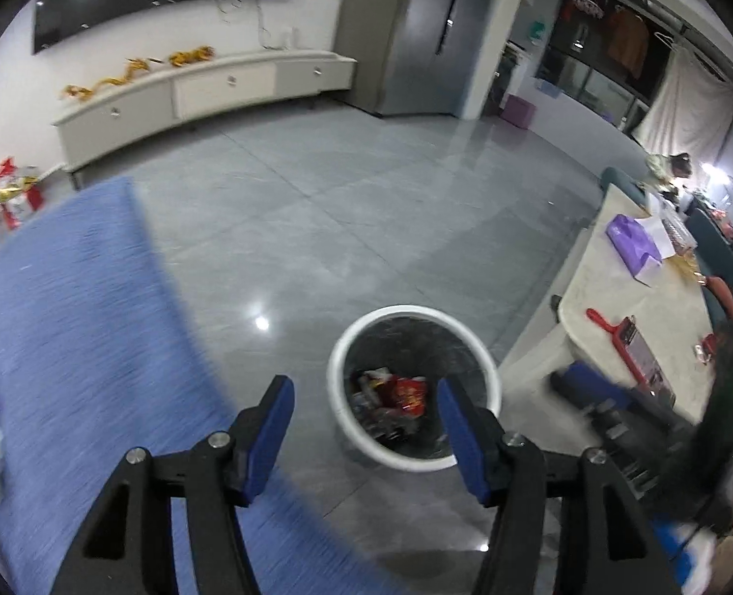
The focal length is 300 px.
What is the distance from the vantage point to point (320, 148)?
130.9 cm

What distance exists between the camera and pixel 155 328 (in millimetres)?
148

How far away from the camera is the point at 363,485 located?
0.512 meters

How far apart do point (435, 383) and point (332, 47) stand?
7.430 feet

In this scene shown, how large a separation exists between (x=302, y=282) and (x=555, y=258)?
108.3 cm

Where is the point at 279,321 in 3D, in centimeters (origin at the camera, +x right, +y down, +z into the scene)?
(-21.1, 5.8, 71.2)

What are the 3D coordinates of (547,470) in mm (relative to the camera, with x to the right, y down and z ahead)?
(51, 49, 63)

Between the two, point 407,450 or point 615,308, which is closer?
point 615,308

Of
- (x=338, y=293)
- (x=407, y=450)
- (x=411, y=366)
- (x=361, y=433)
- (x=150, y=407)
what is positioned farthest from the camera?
(x=338, y=293)

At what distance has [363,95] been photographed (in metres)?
1.709

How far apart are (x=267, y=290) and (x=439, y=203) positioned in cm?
80.1

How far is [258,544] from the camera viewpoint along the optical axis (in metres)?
0.096

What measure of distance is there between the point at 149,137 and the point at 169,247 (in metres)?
1.069

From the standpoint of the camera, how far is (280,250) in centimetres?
85.6

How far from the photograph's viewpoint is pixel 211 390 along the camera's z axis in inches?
5.36

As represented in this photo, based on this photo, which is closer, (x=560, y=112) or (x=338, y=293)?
(x=338, y=293)

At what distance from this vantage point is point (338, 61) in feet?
4.875

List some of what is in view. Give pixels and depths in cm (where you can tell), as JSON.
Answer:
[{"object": "white cabinet", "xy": [199, 94], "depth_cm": 109.6}, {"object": "round white-rimmed trash bin", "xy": [415, 314], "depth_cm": 46.6}, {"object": "purple bag", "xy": [634, 241]}, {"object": "beige table", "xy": [641, 310]}]
